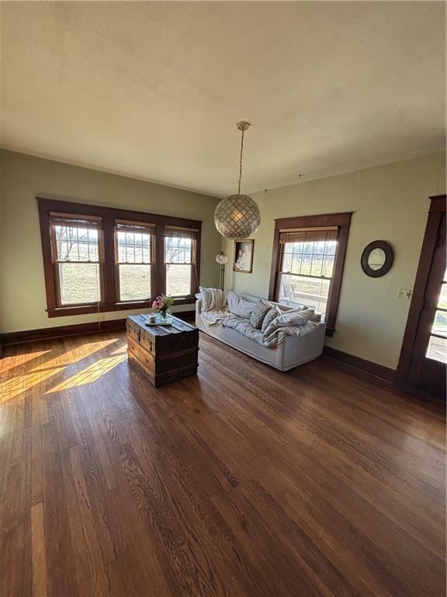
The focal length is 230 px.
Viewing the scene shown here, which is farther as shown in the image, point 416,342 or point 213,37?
point 416,342

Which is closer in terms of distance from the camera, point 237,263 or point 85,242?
point 85,242

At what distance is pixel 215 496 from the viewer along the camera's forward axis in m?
1.55

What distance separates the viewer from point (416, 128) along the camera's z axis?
2230mm

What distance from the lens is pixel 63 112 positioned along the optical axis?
2275 mm

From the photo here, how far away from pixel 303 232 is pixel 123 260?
11.1 feet

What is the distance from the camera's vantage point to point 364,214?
3.30 metres

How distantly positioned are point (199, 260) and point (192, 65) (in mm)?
3918

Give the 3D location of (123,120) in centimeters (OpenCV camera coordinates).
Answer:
(-103, -182, 236)

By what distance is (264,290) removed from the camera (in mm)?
4840

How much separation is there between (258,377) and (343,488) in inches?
59.3

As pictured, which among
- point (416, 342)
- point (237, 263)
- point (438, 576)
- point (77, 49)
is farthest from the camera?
point (237, 263)

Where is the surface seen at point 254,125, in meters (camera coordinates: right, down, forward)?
(0.31, -1.72, 2.30)

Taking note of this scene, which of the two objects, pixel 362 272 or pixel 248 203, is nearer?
pixel 248 203

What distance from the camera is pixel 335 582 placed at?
3.80ft

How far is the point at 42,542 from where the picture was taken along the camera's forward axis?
1.25 metres

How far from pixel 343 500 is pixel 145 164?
14.8ft

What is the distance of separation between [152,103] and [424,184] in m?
3.14

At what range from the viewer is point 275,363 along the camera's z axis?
128 inches

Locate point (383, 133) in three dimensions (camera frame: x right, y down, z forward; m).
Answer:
(1.63, -1.68, 2.34)

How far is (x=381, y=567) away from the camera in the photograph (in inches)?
48.4

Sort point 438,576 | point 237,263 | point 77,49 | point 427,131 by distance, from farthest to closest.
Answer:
point 237,263
point 427,131
point 77,49
point 438,576

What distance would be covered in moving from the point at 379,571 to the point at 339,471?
0.59 meters
